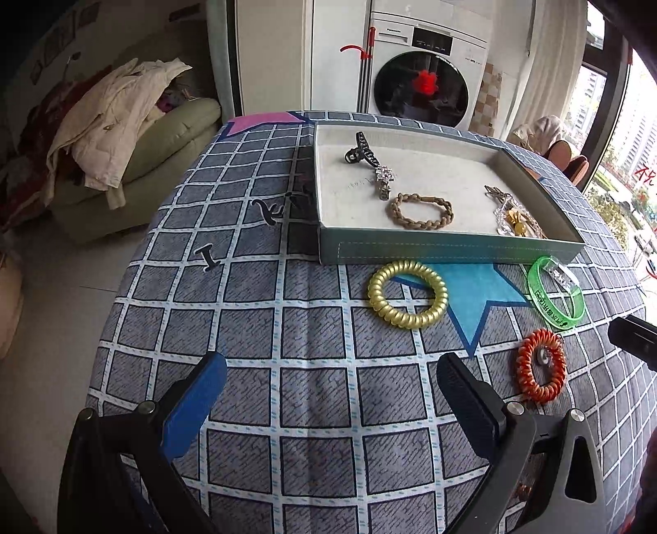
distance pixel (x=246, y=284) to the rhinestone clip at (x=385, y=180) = 0.163 m
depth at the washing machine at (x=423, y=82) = 0.898 m
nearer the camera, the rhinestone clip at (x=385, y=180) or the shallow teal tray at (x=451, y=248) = the shallow teal tray
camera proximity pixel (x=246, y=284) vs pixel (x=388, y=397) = pixel (x=388, y=397)
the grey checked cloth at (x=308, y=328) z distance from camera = 0.153 m
